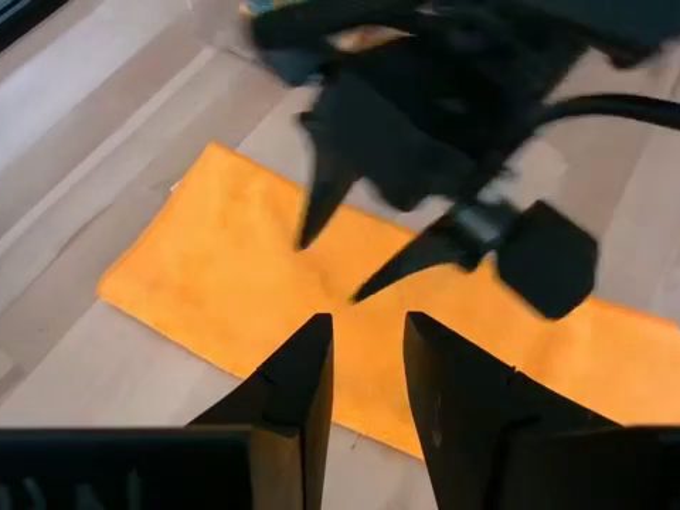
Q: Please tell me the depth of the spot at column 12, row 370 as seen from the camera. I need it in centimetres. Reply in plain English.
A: About 29.5 cm from the camera.
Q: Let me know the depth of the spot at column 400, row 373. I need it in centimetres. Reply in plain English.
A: About 30.8 cm from the camera.
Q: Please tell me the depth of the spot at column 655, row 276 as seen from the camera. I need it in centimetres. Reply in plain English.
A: About 35.0 cm from the camera.
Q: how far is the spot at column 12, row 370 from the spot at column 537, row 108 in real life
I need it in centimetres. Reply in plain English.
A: 34.5 cm or so.
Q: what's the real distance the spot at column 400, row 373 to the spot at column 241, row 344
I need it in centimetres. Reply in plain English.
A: About 10.9 cm, straight-line.
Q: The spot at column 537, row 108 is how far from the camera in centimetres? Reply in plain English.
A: That's 18.4 cm.
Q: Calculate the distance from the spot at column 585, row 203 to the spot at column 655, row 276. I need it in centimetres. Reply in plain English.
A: 7.4 cm or so.
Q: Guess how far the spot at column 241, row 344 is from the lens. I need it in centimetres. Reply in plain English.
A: Looks like 31.0 cm.
